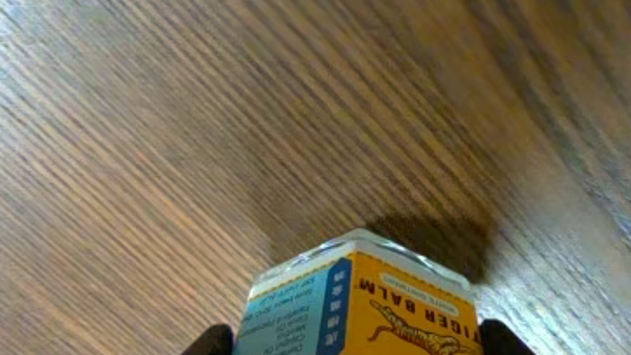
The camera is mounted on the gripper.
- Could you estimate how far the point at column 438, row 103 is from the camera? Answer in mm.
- Roughly 86 mm
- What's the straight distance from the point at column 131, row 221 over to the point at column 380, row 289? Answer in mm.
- Roughly 54 mm
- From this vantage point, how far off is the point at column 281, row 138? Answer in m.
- Roughly 0.096 m
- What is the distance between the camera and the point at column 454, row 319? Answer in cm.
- Roughly 8.8 cm
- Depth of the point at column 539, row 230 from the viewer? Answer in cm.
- Roughly 9.3 cm
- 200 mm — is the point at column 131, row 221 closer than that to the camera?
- Yes
